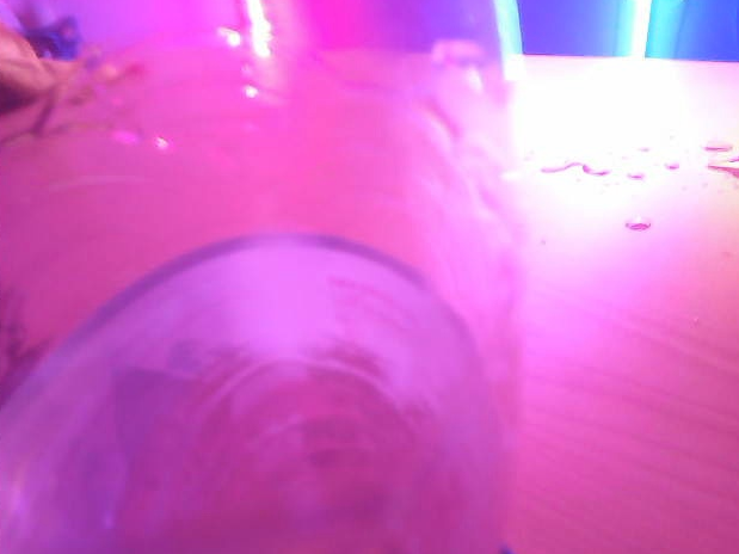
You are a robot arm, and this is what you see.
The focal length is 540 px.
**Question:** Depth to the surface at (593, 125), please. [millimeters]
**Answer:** 399 mm

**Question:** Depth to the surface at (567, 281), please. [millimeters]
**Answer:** 265 mm

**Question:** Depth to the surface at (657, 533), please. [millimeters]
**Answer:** 164 mm

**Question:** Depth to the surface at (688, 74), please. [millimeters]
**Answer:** 446 mm

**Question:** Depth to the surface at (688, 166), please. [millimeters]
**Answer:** 330 mm

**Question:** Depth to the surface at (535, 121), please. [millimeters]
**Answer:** 424 mm

